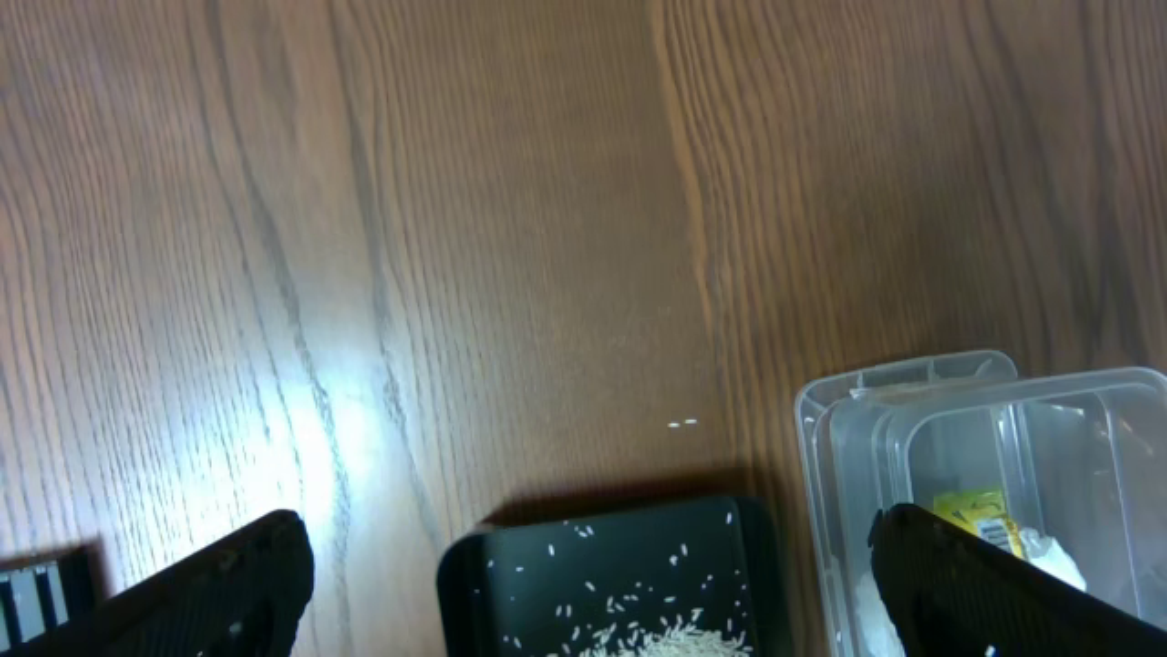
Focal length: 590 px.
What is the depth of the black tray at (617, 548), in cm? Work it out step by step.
Physical size: about 20.7 cm
Edge pixels: (438, 578), (777, 575)
Size in the image = sqrt((777 - 438)^2 + (578 - 575)^2) = 339 px
Distance from the camera = focal length * physical size / size in the image = 590 * 20.7 / 339 = 36.0 cm
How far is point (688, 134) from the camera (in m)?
0.367
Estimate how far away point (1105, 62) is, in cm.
37.9
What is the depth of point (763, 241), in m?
0.369
